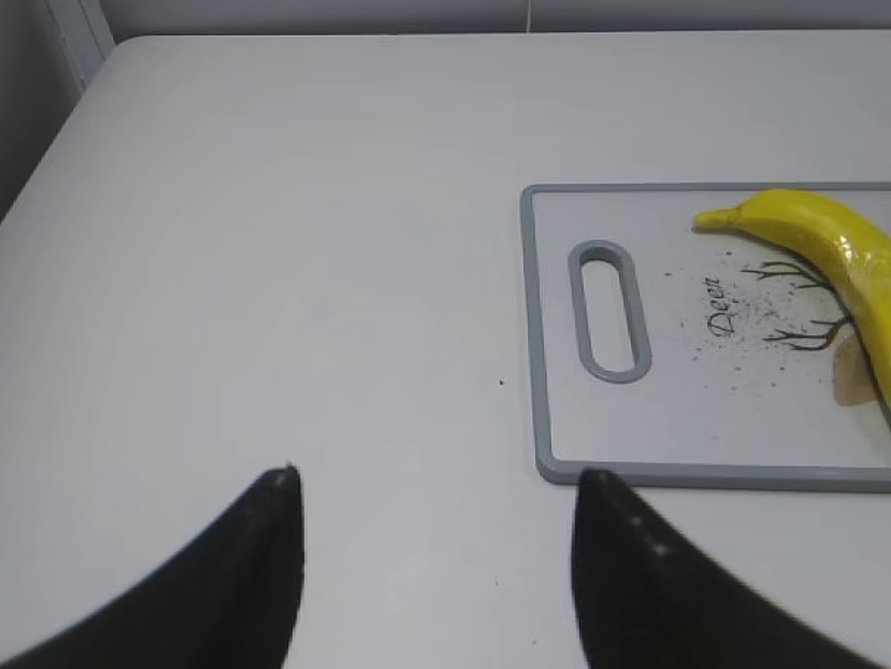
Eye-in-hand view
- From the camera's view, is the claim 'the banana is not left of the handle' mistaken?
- no
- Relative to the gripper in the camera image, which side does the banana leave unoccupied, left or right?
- left
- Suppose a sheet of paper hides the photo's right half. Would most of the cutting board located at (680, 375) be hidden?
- yes
